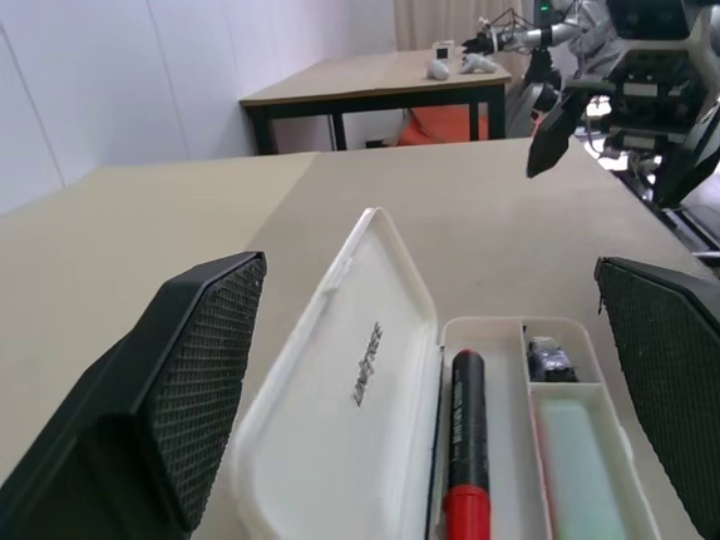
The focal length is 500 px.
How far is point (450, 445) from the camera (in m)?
0.225
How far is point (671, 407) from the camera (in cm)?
7.4
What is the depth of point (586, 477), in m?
0.215
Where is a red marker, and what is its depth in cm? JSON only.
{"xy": [468, 470], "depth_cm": 20.8}
